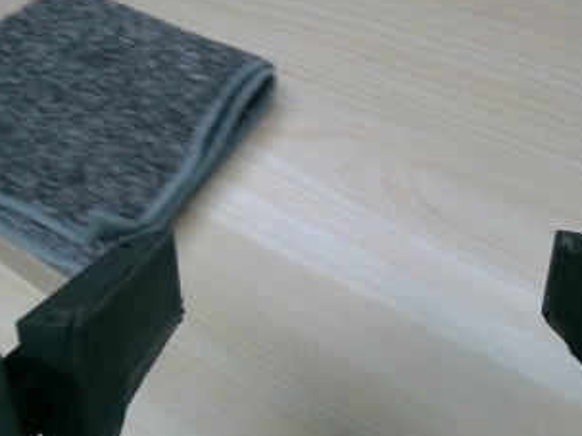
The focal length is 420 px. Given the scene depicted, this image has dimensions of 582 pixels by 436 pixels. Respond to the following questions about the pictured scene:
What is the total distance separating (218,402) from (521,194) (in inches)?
6.34

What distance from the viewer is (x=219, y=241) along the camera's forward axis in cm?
18.7

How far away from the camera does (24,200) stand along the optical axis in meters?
0.183

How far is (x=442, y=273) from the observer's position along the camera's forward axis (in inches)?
6.74

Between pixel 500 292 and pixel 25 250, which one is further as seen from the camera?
pixel 25 250

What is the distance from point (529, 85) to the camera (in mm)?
233

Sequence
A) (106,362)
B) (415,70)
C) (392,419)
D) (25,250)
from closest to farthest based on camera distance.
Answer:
(106,362), (392,419), (25,250), (415,70)

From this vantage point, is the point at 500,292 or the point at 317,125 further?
the point at 317,125

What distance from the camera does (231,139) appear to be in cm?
21.1

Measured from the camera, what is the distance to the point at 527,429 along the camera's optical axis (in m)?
0.137

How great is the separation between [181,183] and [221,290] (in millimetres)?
50

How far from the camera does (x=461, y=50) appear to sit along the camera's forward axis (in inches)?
9.98

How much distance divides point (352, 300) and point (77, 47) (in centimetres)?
18.9

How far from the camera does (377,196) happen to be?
194 millimetres

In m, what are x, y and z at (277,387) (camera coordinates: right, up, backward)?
(-0.005, -0.061, -0.151)

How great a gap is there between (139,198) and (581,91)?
0.246 m

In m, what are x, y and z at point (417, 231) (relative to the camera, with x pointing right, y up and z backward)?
(0.057, -0.006, -0.183)

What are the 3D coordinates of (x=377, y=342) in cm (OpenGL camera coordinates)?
(3.3, -4.8, -15.7)

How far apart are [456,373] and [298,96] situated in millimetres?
163

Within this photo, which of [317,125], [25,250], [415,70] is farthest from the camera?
[415,70]

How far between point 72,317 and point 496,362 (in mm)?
145

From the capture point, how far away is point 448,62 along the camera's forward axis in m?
0.248

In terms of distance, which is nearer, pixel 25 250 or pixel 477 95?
pixel 25 250
